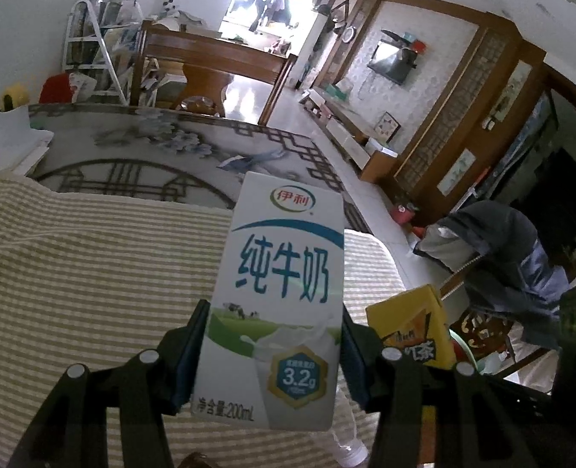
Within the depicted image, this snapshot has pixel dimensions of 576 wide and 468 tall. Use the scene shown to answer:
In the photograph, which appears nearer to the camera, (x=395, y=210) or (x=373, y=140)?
(x=395, y=210)

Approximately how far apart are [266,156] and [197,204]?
9.05 inches

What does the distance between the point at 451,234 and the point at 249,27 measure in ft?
17.55

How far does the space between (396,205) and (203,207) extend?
224.6 centimetres

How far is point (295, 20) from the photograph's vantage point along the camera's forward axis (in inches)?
153.81

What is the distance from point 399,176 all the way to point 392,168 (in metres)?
0.13

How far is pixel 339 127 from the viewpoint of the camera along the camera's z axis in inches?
113.78

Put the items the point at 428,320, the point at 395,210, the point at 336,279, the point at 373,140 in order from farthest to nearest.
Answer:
the point at 373,140 → the point at 395,210 → the point at 428,320 → the point at 336,279

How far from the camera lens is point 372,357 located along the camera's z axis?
0.08 metres

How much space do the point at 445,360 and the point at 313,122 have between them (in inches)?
140.82

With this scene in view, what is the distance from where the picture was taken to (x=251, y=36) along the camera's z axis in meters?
4.10

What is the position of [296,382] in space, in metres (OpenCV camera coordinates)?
(0.004, 0.052, 0.082)

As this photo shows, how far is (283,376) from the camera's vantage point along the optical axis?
0.08 m

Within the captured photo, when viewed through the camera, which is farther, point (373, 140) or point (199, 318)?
point (373, 140)

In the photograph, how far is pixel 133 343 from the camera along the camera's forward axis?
0.653 feet

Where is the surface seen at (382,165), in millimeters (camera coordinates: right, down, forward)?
(986, -707, 2535)

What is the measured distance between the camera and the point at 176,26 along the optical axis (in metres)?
1.88

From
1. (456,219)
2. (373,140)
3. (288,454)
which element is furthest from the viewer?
(373,140)

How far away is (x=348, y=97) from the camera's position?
3307 mm

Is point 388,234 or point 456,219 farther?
point 388,234

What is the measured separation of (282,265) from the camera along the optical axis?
101 mm

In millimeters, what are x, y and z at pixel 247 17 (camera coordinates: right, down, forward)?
(-711, -4223, 3766)

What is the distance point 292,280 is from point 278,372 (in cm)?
3.5
